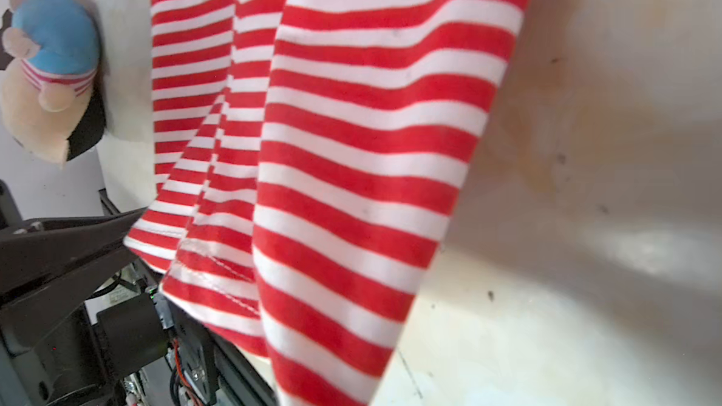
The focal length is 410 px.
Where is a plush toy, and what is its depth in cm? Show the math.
Location: (53, 115)
Edges: (5, 73), (96, 73)
Apparent size = 96 - 5 = 91 px
Physical size ≈ 9.4 cm
Distance = focal length * physical size / apparent size = 410 * 9.4 / 91 = 42.4 cm
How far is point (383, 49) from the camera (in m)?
0.103
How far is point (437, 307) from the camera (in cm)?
13.7
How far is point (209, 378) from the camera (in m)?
0.356
